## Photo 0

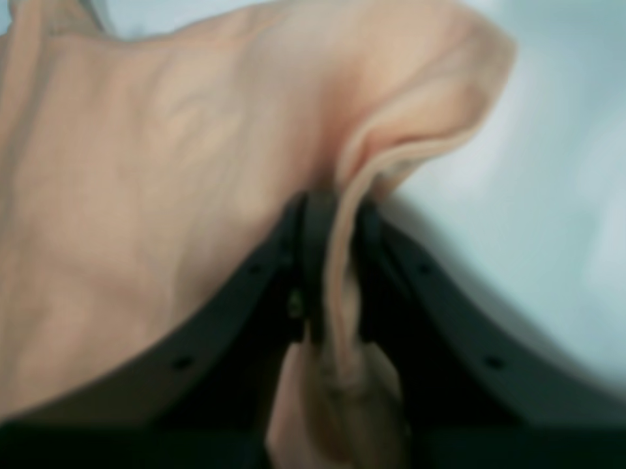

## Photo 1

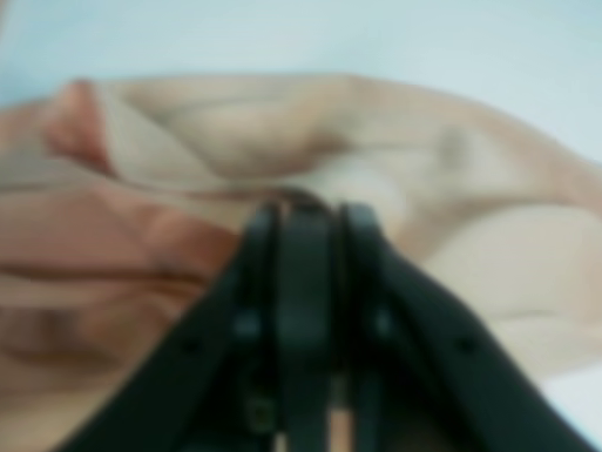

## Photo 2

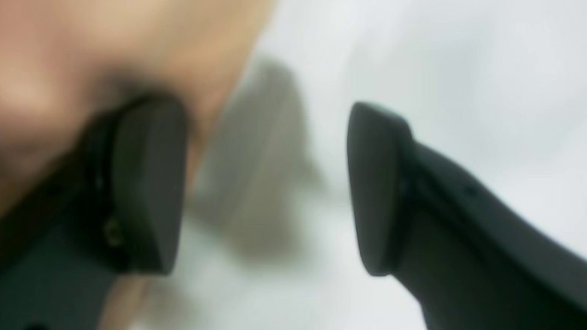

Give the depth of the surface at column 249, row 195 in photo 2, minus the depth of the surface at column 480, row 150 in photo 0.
3.9 cm
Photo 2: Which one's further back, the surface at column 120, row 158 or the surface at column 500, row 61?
the surface at column 500, row 61
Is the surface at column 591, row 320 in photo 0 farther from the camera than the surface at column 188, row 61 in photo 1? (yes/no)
no
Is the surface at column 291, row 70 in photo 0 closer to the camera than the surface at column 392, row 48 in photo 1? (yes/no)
yes
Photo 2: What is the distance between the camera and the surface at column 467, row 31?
14.4 cm
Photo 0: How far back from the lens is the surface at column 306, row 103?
12.8 cm
